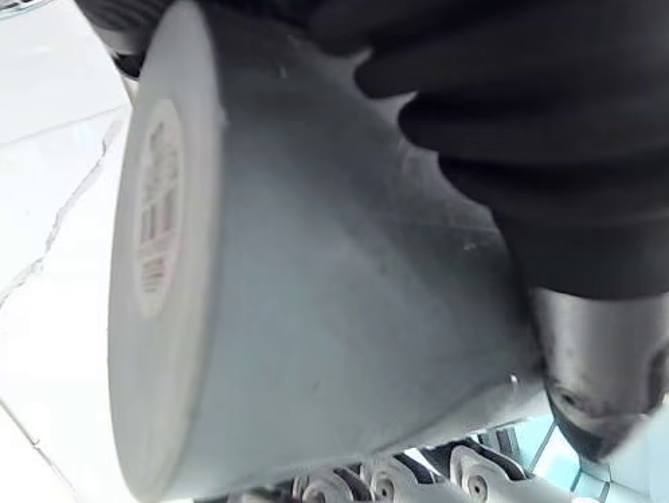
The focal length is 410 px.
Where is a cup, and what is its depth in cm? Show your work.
Position in the image: (305, 305)
Endpoints: (236, 16), (342, 462)
Span in pixels = √((342 - 236)² + (462 - 16)²) = 458 px
Physical span ≈ 7.8 cm
Distance = focal length · physical span / span in pixels = 410 · 7.8 / 458 = 7.0 cm
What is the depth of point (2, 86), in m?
0.49
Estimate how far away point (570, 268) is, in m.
0.07
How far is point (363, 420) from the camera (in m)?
0.07
